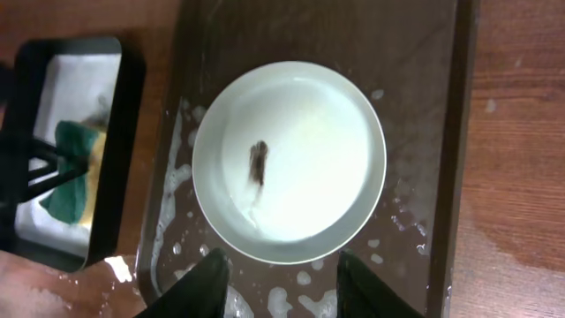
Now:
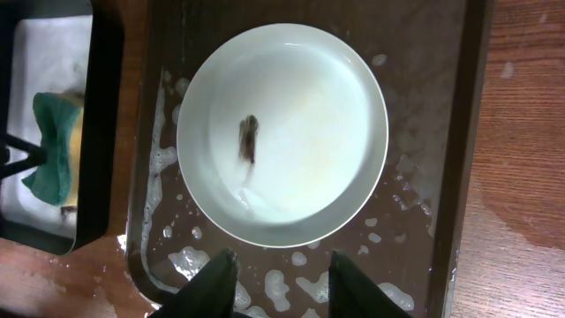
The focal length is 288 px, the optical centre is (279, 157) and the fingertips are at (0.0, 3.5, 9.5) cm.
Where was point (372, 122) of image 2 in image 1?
[372, 149]
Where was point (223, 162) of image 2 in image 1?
[234, 184]
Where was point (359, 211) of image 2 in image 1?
[360, 230]
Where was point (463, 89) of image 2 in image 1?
[452, 122]
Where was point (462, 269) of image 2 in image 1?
[457, 288]
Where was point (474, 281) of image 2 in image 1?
[469, 299]
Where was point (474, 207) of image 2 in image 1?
[466, 228]
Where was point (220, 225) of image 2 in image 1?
[228, 241]
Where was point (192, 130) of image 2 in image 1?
[206, 153]
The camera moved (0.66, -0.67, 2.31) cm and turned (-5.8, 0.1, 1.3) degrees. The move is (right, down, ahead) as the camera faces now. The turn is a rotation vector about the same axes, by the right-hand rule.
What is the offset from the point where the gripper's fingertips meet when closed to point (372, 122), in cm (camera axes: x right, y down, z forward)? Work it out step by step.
In image 1: (372, 149)
Lens distortion: small
Without the rotation = (372, 149) rotated by (5.8, -0.1, -1.3) degrees = (372, 118)
Disparity in y = 118 − 122 = -4 px, too small to triangulate
Estimated depth ≈ 23.4 cm
Right of the camera = (x − centre x) × depth ÷ focal length = (372 − 279) × 23.4 ÷ 288 = 7.6 cm
Down from the camera = (y − centre y) × depth ÷ focal length = (122 − 157) × 23.4 ÷ 288 = -2.8 cm
Offset = (right, down, depth) − fingertips = (7.6, -2.8, 23.4) − (0.0, 3.5, 9.5) = (7.6, -6.3, 13.9) cm
Between the fingers? no
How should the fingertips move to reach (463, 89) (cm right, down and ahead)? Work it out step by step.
In image 1: (452, 122)
Lens distortion: small
Without the rotation = (452, 122) rotated by (5.8, -0.1, -1.3) degrees = (453, 88)
Disparity in x = 453 − 463 = -10 px
Pixels from centre = 453 − 279 = 174 px
Depth = (focal length × move right − pixels from centre × move ahead) ÷ disparity = (288 × 0.66 − 174 × 2.31) ÷ (-10) = (190.08 − 401.94) ÷ (-10) = -211.86 ÷ (-10) = 21.2 cm
Right of the camera ≈ 13.7 cm
Down from the camera ≈ -5.1 cm
Offset = (right, down, depth) − fingertips = (13.7, -5.1, 21.2) − (0.0, 3.5, 9.5) = (13.7, -8.6, 11.7) cm
Between the fingers? no
